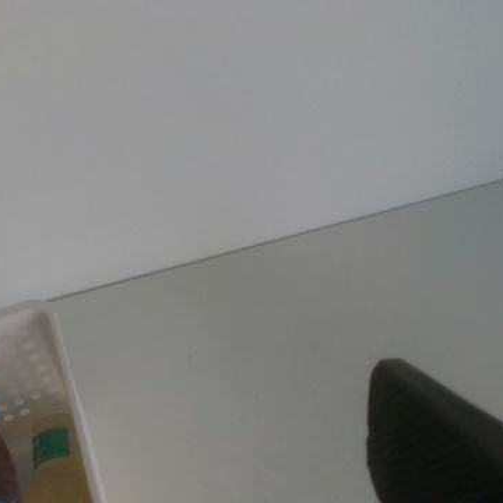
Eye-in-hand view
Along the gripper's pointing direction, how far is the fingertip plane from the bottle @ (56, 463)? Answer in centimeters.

29.1 centimetres

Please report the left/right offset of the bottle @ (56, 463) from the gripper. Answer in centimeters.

8.5 centimetres to the left

